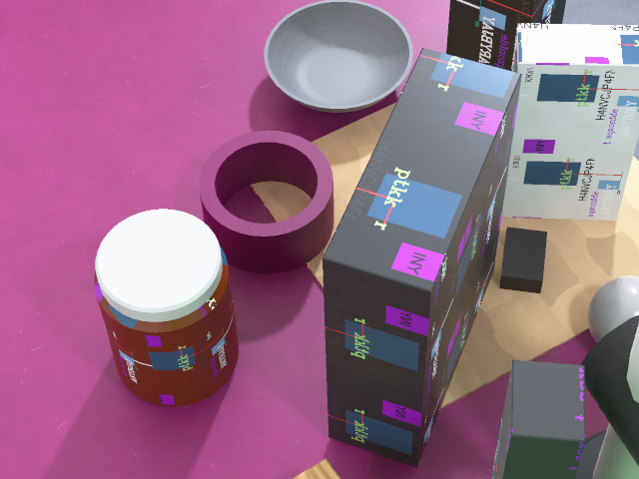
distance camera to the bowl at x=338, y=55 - 114.6 centimetres.
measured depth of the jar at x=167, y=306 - 86.6 centimetres.
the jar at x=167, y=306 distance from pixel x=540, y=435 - 25.8 centimetres.
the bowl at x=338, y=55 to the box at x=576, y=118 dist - 26.0 centimetres.
